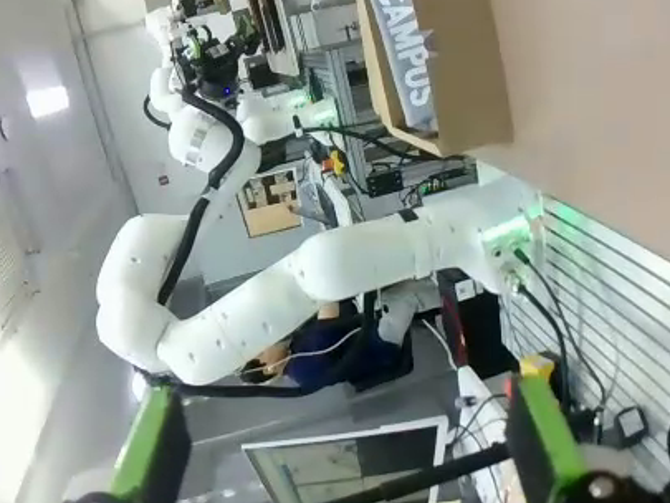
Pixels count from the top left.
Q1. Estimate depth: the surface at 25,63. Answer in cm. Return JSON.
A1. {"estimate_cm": 358}

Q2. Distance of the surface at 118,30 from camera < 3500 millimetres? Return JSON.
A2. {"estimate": false}

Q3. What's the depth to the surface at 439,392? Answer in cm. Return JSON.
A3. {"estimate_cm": 386}

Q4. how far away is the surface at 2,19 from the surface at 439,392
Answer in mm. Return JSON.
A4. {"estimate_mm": 3815}

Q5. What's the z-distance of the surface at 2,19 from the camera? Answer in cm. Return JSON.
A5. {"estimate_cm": 324}

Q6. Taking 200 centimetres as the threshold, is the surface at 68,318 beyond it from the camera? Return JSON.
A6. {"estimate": true}

